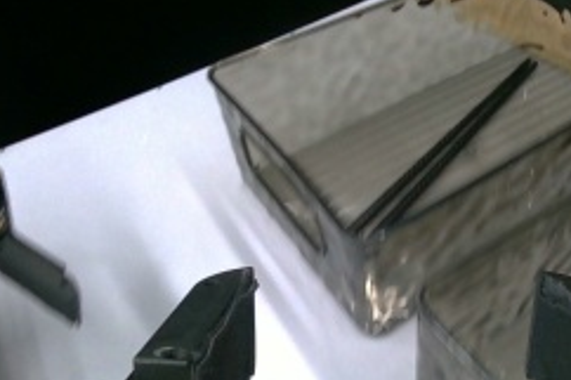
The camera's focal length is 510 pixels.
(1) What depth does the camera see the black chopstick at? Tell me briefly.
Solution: Approximately 308 mm.
